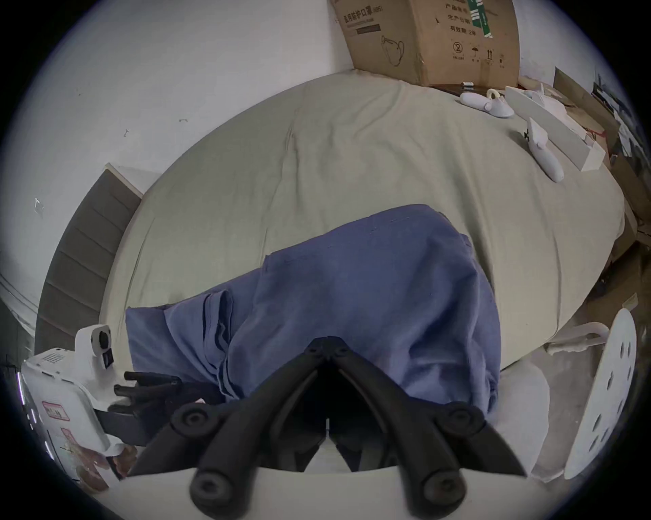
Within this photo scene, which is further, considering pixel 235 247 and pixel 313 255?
pixel 235 247

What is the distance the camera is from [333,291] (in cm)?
13.5

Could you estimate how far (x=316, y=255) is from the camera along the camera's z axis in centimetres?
15.9

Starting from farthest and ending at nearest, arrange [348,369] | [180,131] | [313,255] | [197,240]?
[180,131] > [197,240] > [313,255] > [348,369]

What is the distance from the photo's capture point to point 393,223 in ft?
0.47

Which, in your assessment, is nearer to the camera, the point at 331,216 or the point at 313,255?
the point at 313,255

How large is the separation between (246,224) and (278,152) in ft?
0.56

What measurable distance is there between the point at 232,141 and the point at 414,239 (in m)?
0.60

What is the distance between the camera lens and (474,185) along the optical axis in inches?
6.57

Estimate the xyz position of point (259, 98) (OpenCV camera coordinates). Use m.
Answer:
(-0.332, -0.824, 0.709)

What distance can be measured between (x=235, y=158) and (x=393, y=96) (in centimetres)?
41.2

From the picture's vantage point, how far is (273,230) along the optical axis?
0.737 ft

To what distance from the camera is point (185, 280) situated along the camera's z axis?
24.6cm

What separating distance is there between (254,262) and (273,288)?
7.0cm

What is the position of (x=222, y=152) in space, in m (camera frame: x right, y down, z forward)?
(-0.305, -0.320, 0.459)

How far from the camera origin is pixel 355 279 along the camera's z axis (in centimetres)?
13.6

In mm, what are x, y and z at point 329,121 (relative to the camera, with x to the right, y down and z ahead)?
(7, -287, 329)

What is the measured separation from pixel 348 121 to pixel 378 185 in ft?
0.67

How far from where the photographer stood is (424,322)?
0.319ft

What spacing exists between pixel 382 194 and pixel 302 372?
191 millimetres

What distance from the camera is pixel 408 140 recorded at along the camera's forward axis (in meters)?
0.23

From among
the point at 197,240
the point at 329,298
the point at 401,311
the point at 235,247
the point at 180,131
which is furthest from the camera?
the point at 180,131

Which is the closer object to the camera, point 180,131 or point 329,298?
point 329,298
